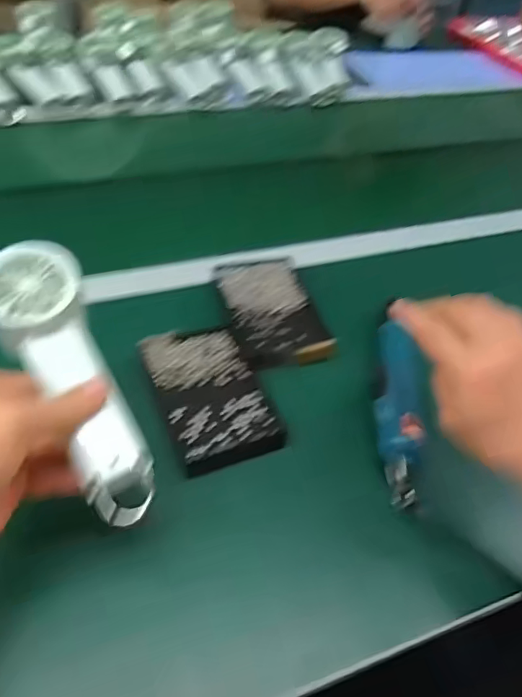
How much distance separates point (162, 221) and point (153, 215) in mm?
28

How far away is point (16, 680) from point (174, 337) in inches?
11.37

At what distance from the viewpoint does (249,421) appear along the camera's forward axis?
464 mm

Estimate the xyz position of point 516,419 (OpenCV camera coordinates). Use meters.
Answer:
(0.171, 0.048, 0.367)

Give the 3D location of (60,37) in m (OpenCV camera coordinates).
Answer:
(-0.350, -0.544, 0.958)

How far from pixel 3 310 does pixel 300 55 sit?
910 mm

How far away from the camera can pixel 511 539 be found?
461 mm

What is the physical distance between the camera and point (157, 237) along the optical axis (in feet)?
4.780

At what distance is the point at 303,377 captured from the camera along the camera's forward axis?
0.501 m

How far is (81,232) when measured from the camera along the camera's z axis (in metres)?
1.354

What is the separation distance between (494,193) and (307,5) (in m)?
0.707

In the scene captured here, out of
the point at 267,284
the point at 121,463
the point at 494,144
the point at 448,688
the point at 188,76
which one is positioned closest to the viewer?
the point at 121,463

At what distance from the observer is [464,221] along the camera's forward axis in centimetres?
115.0

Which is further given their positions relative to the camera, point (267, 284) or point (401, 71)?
point (401, 71)

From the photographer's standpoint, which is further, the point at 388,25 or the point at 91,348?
the point at 388,25

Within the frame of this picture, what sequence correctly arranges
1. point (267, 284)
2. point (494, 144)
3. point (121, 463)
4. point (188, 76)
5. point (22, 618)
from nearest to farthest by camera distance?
point (121, 463)
point (22, 618)
point (267, 284)
point (188, 76)
point (494, 144)

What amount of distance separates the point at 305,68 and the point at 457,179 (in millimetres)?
692

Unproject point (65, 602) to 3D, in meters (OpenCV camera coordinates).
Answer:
(-0.140, 0.181, 0.391)

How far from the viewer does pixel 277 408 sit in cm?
47.4

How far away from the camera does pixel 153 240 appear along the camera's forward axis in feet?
4.775

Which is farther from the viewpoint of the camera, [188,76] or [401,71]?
[401,71]

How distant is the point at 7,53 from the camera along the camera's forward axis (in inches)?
35.52

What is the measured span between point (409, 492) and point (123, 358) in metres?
0.281
